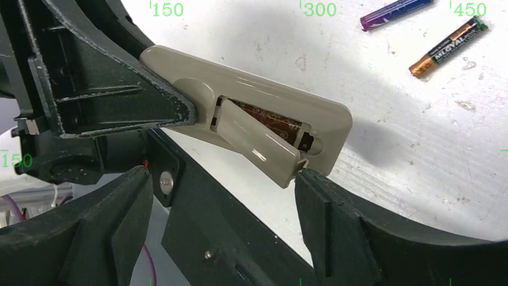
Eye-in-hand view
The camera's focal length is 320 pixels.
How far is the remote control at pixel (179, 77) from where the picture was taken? around 18.4 cm
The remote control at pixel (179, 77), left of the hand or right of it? left
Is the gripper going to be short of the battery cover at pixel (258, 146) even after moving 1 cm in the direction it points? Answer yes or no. yes
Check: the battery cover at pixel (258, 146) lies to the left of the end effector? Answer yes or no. no
